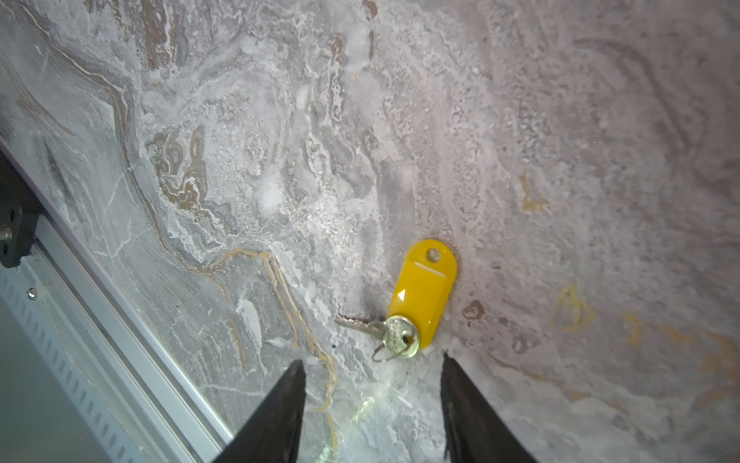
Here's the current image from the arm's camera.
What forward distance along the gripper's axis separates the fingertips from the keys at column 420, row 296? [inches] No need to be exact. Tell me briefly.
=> Looks like 1 in.
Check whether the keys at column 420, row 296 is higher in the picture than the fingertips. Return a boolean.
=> True.
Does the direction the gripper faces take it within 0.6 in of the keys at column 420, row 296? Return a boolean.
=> false
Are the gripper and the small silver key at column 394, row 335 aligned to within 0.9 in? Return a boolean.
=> true
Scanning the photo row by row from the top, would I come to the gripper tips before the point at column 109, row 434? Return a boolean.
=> True.
